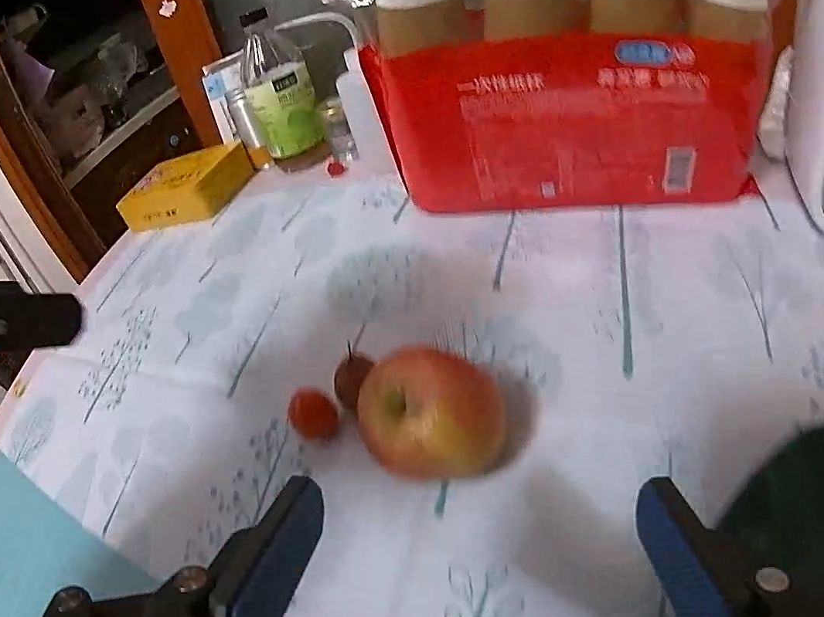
Between the small red fruit near <312, 413> and the large apple, which one has the shorter length in reality?

small red fruit

To be centred horizontally in the shot, must the green plate near <801, 517> move to the right or to the left?

left

Toward the small red fruit near <312, 413>, does the green plate near <801, 517> need to move up or down in the image?

up

Image-space vertical direction needed to move the green plate near <801, 517> onto the large apple: up or down?

up

In the photo, is the green plate near <801, 517> right or left of the large apple?

right

To bring the green plate near <801, 517> to the small red fruit near <312, 413>, is the motion to the right or to the left in the image?

left

